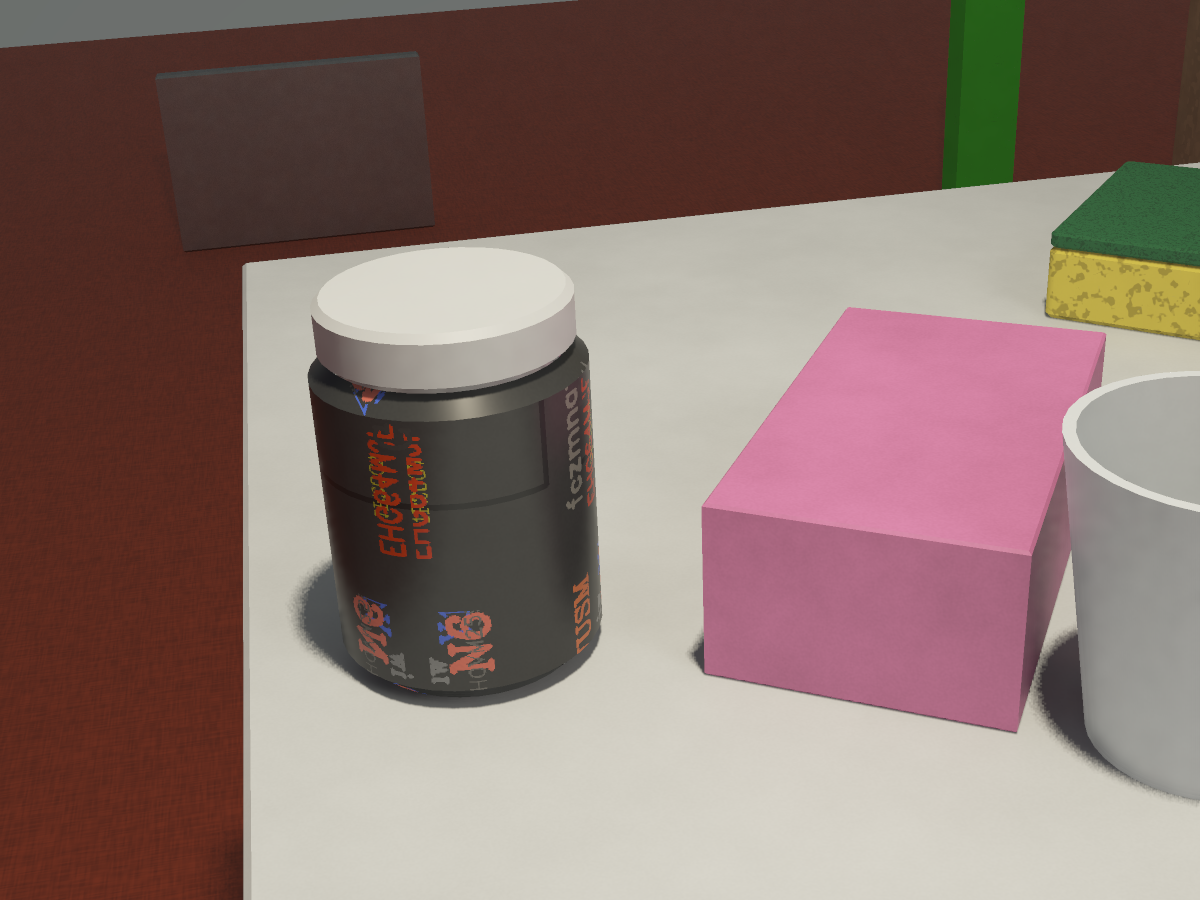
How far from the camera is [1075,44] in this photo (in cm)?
391.5

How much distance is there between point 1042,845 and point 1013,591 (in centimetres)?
5.8

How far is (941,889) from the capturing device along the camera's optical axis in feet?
1.124

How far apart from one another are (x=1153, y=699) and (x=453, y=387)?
0.565 ft

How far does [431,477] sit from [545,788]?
78 mm

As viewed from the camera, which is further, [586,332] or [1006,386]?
[586,332]

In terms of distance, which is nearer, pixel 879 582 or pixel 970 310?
pixel 879 582

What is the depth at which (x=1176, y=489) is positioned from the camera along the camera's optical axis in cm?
39.3

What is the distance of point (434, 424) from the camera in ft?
1.228

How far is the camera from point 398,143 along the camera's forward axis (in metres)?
2.765

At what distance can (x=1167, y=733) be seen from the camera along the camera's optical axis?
1.178ft

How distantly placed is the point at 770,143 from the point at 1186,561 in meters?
2.980

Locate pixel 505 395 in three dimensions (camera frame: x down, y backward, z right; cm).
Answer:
(-1.3, -37.9, -2.2)

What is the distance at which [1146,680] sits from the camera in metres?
0.355

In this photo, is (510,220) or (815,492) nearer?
(815,492)

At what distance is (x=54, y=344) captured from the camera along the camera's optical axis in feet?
7.907

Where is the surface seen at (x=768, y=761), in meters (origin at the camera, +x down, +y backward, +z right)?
(0.074, -0.385, 0.040)

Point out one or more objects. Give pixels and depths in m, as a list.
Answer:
- box (901, 517): 0.386 m
